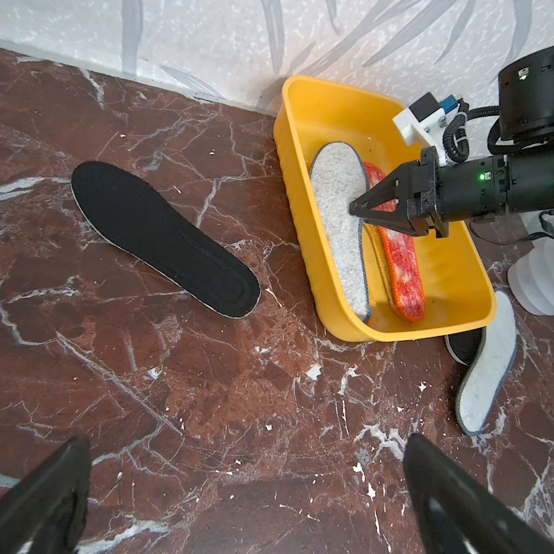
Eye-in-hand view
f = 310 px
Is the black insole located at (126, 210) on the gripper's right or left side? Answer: Left, I think.
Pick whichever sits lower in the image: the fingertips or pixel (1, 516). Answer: In the image, pixel (1, 516) appears lower than the fingertips.
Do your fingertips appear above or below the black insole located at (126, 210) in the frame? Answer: The fingertips appear below the black insole located at (126, 210) in the frame.
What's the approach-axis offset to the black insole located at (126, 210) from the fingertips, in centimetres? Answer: Something like 26.6 cm.
